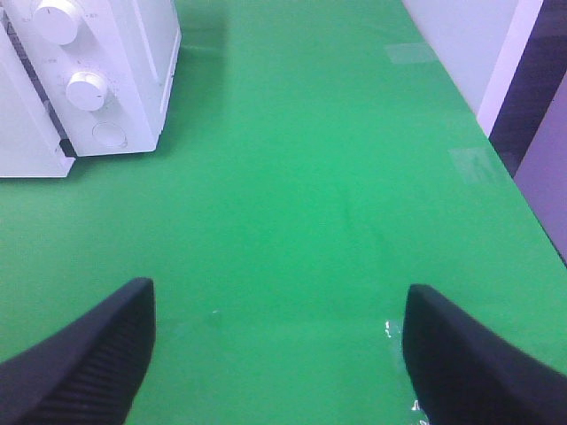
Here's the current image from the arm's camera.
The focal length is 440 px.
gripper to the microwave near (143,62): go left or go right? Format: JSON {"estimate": "left"}
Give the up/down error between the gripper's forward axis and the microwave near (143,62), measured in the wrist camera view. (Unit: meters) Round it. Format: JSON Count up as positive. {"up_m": 0.04}
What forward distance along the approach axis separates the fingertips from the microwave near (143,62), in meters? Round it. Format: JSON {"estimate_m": 0.40}
